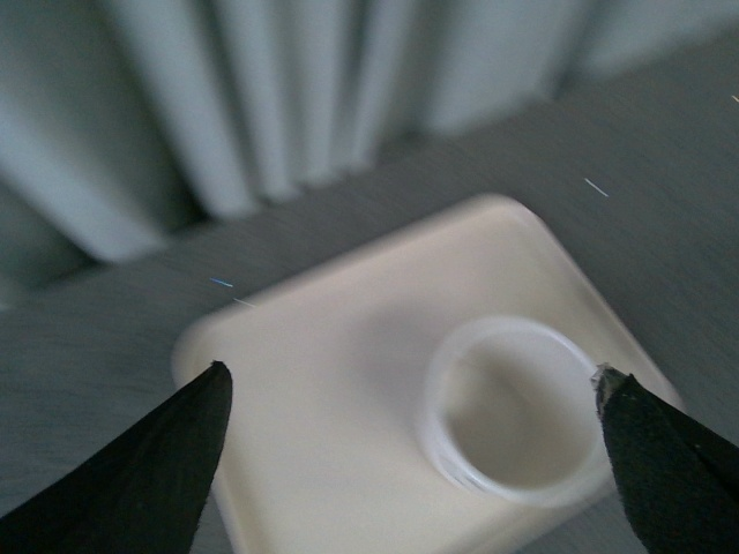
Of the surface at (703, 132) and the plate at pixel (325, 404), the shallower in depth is the plate at pixel (325, 404).
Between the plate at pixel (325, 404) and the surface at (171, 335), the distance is 14.1 centimetres.
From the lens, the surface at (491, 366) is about 34.6 centimetres away.
